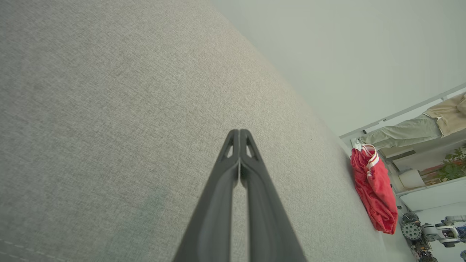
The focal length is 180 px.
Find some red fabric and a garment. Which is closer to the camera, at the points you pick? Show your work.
Red fabric: pixel (371, 173), depth ≈ 40.6 cm
Garment: pixel (416, 130), depth ≈ 231.1 cm
Compare the depths: 40.6 < 231.1
Closer: red fabric
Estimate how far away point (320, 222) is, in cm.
27.1
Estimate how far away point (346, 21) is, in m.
0.584
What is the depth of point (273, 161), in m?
0.248
